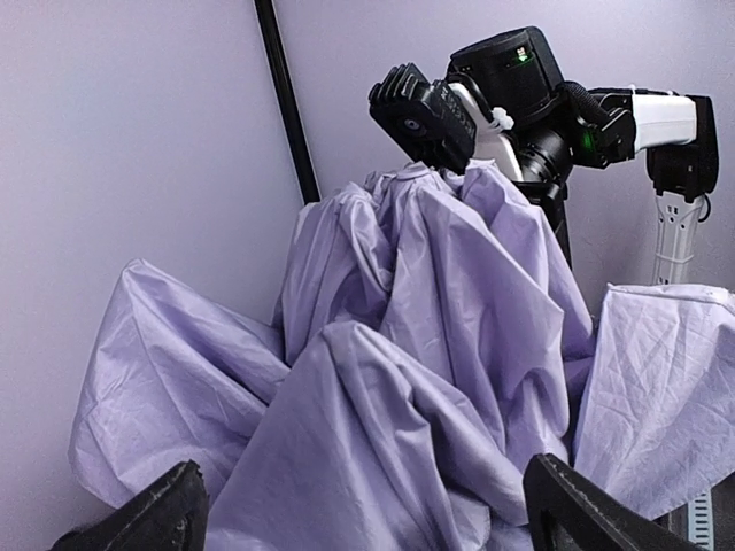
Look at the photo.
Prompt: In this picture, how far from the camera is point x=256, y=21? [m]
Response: ~0.77 meters

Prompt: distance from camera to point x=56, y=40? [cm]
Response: ~41 centimeters

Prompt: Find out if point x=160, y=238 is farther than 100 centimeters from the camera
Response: no

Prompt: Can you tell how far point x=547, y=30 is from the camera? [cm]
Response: ~55 centimeters

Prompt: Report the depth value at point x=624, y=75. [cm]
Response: ~52 centimeters

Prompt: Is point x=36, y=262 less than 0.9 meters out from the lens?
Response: yes

